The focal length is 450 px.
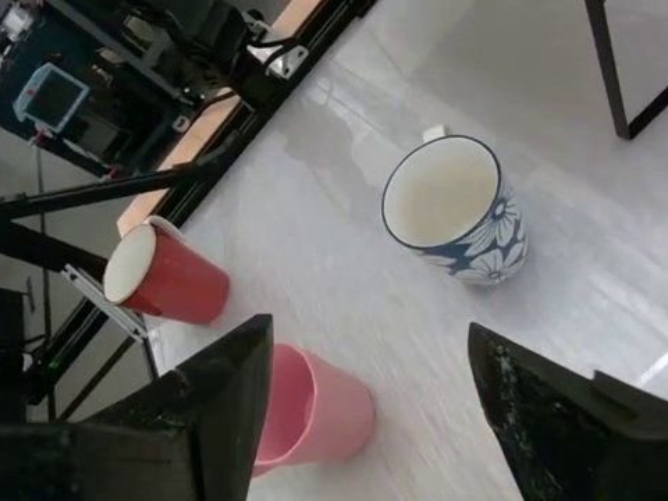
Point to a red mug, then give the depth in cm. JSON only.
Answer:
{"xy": [167, 272], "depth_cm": 47.6}

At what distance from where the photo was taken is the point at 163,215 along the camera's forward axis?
0.707 m

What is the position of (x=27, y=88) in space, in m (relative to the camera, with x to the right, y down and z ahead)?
(-1.502, -0.793, 2.146)

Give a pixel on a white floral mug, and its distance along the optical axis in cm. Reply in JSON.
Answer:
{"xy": [451, 209], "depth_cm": 29.7}

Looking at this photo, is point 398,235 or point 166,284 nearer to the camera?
point 398,235

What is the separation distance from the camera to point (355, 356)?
41.9 centimetres

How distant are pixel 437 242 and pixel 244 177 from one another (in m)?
0.409

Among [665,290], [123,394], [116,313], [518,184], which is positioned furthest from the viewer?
[123,394]

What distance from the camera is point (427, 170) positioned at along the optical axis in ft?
1.053

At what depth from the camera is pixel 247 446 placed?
84mm

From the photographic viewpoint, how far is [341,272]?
0.467 meters

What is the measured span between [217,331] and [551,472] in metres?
0.505

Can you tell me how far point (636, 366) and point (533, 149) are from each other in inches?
7.60

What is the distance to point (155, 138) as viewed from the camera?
271.0cm

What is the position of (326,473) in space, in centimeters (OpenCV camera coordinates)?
(-0.7, 19.4, 38.9)

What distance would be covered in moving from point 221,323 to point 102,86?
240.5 centimetres

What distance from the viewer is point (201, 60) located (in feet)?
1.865

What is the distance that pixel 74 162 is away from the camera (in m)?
2.565

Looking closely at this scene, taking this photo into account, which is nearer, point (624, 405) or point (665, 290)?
point (624, 405)
